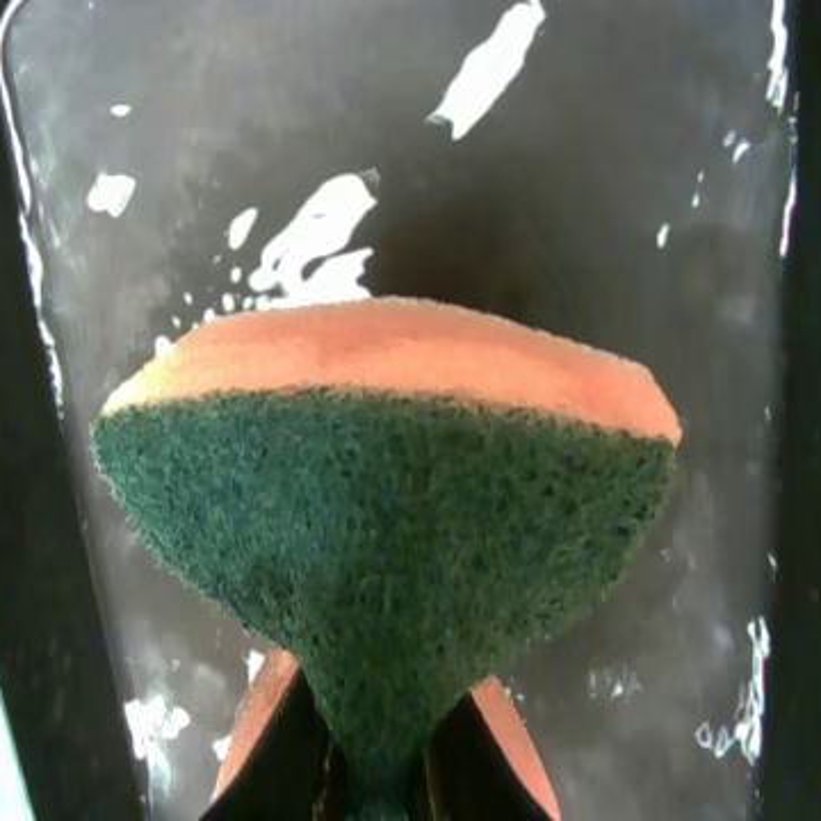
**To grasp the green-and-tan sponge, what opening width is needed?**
roughly 4.6 cm

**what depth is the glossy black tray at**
roughly 16.5 cm

